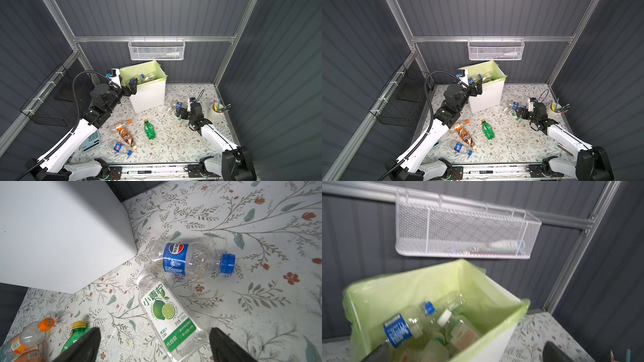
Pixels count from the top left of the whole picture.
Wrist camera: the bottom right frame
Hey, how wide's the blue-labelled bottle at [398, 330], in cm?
around 10cm
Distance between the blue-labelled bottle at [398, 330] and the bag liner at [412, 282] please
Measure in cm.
around 10cm
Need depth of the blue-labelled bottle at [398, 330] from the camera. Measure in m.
around 0.34m
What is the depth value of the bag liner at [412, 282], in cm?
around 37cm
